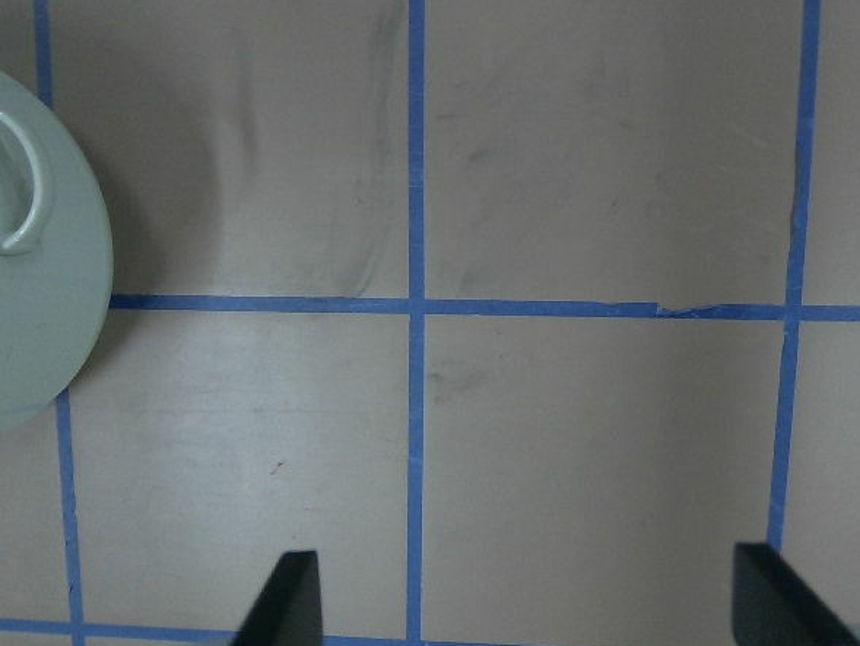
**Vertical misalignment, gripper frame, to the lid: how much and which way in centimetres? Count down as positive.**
-6.9

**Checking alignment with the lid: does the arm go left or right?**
left

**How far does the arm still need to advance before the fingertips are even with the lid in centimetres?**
22.2

